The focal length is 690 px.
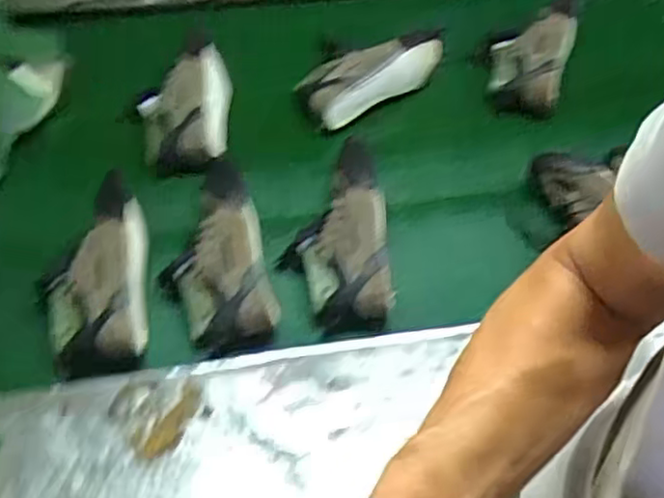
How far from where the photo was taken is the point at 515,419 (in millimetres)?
378

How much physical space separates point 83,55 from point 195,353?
687mm

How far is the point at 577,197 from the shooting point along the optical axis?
1.043m

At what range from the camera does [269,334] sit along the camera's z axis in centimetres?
94.0

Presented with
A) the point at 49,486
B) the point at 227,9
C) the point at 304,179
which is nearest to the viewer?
the point at 49,486

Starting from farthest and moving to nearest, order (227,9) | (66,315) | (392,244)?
1. (227,9)
2. (392,244)
3. (66,315)

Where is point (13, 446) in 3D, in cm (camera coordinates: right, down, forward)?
(-36.8, 22.9, 80.3)

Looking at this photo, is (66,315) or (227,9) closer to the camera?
(66,315)

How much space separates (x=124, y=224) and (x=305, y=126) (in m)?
0.353

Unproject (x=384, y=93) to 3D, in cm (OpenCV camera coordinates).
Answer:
(9.0, -26.6, 117.5)

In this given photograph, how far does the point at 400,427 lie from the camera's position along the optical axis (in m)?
0.853

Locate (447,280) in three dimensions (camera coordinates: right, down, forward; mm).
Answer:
(173, 47, 1029)

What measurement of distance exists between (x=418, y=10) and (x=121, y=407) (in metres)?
0.912

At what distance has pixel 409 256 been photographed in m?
1.032

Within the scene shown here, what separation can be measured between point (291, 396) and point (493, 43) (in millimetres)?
707

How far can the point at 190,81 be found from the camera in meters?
1.131

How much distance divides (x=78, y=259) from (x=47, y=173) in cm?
32.9

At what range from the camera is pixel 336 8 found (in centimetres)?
128.9

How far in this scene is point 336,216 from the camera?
992 millimetres

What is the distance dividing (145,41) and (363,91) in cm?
46.1

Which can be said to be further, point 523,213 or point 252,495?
point 523,213

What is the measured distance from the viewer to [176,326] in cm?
92.4

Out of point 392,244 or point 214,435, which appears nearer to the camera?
point 214,435
